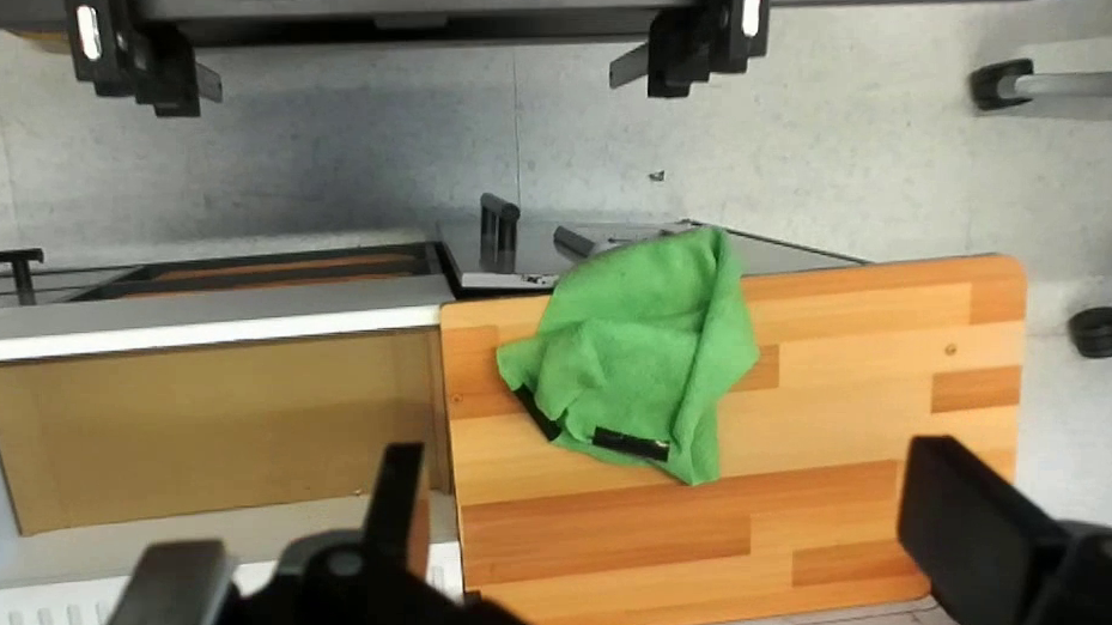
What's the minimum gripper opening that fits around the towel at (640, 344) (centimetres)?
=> 13.3 cm
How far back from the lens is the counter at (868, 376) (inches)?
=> 23.3 in
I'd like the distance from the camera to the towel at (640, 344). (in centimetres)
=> 54.0 cm
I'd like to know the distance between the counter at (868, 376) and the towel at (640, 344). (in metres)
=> 0.170 m
